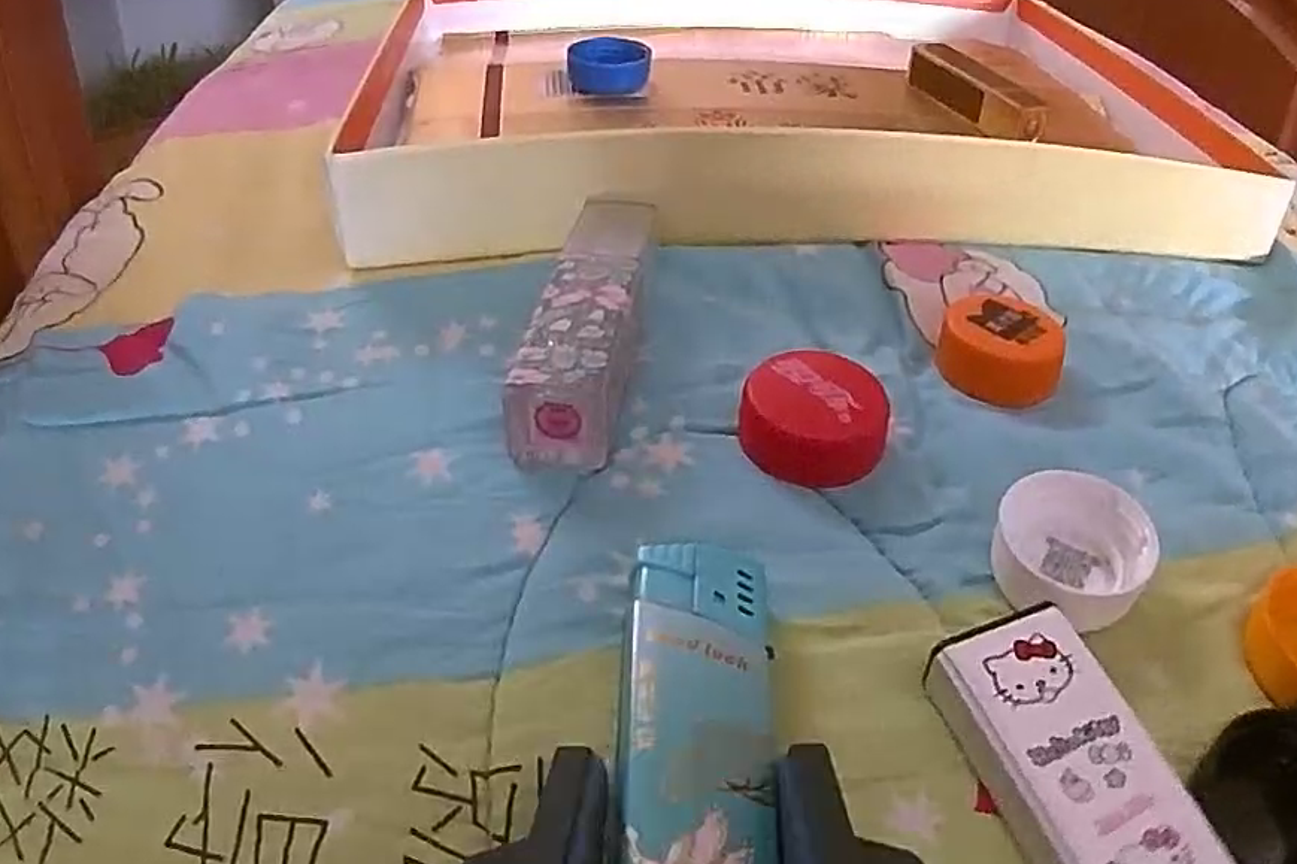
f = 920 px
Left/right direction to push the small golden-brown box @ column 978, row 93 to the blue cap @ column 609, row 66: left.
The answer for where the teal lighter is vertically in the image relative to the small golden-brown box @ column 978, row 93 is down.
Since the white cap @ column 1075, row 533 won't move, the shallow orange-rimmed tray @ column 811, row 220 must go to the right in the image to meet it.
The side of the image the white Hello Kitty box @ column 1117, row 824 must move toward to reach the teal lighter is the left.
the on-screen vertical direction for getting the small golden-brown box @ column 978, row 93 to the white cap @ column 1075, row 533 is down
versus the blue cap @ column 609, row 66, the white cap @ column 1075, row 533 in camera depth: closer
